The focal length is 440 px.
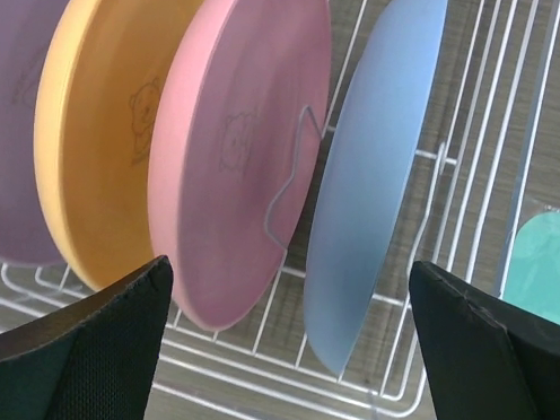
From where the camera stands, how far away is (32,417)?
7.1 centimetres

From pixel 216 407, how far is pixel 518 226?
0.260 m

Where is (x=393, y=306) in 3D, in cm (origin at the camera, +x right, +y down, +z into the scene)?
(8.4, 7.1, 32.1)

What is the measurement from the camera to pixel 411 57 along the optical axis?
143 millimetres

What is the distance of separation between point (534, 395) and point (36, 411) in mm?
82

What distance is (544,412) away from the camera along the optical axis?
6.8 cm

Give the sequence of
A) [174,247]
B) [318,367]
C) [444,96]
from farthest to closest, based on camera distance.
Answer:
[444,96], [318,367], [174,247]

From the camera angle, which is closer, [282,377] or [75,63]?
[75,63]

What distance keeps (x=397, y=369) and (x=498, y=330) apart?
0.248 meters

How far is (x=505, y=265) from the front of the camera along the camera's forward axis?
319mm

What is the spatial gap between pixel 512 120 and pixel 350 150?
25.6 cm

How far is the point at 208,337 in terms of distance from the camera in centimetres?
32.9

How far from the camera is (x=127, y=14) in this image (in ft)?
0.673

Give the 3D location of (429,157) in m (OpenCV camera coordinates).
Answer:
(0.117, -0.041, 0.342)

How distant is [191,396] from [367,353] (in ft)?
0.430

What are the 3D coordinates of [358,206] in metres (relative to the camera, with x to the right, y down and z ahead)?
(0.026, -0.001, 0.144)

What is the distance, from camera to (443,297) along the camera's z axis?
11.5 centimetres

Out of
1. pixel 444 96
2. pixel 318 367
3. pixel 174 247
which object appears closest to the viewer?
pixel 174 247

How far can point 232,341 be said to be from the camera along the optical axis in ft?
1.070

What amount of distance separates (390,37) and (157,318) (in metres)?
0.122

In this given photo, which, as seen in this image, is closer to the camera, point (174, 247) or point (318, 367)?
point (174, 247)

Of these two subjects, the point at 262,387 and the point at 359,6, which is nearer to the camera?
the point at 262,387

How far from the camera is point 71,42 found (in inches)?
6.93
